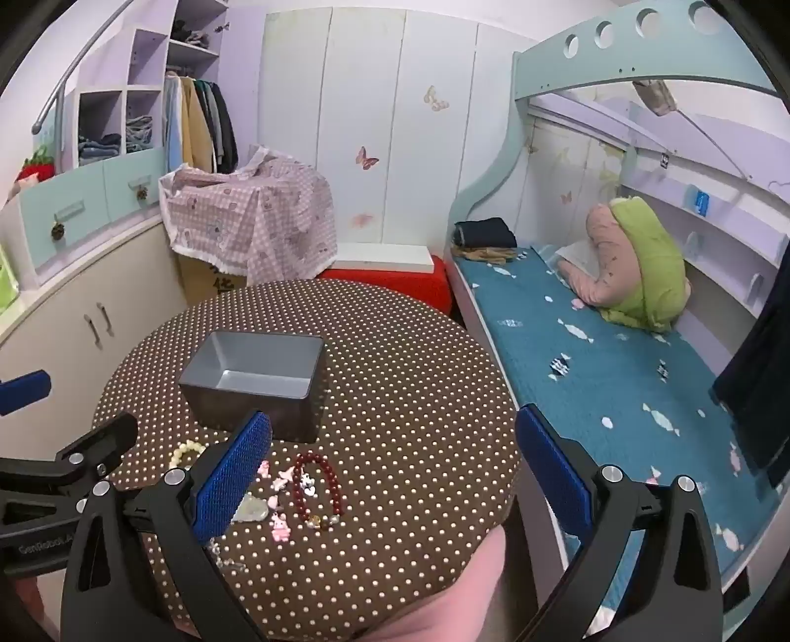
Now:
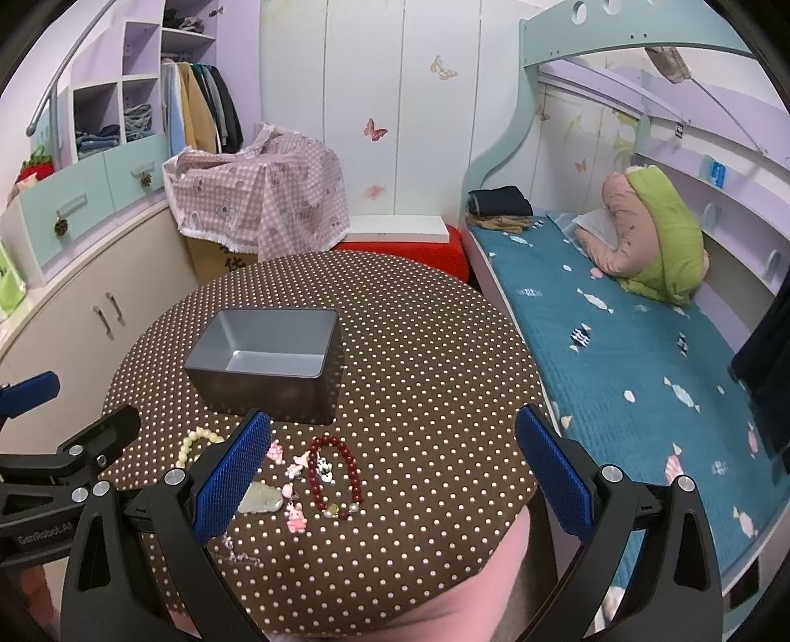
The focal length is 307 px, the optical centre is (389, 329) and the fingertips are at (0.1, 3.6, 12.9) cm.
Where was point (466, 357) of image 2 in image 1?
[443, 384]
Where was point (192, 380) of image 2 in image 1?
[185, 395]
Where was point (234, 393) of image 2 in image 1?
[223, 410]
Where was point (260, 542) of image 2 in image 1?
[246, 549]
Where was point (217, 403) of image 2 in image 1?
[206, 418]
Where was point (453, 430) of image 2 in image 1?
[428, 452]
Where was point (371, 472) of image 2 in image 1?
[351, 488]
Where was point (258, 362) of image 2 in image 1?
[247, 382]
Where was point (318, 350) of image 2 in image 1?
[304, 374]
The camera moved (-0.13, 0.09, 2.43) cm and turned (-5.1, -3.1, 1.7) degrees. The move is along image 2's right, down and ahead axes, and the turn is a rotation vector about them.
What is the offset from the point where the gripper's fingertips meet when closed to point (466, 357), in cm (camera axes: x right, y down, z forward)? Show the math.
Same point in image 1: (443, 384)
Lens distortion: small
Corrected for the turn = (443, 384) rotated by (5.1, 3.1, -1.7) degrees = (461, 355)
Shift in x = 461 - 466 = -5 px, too small to triangulate
Depth ~ 35.2 cm
Right of the camera ~ 9.1 cm
Down from the camera ~ 3.3 cm
Offset = (right, down, depth) - fingertips = (9.1, 3.3, 35.2) - (0.1, 3.6, 12.9) = (9.0, -0.3, 22.3) cm
Would closing now pinch that exact spot? no
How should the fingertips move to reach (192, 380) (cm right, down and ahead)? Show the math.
Same point in image 1: (185, 395)
Lens distortion: too large to triangulate
Depth ~ 25.2 cm
Right of the camera ~ -19.2 cm
Down from the camera ~ 5.0 cm
Offset = (right, down, depth) - fingertips = (-19.2, 5.0, 25.2) - (0.1, 3.6, 12.9) = (-19.3, 1.4, 12.3) cm
Would closing now pinch that exact spot? no
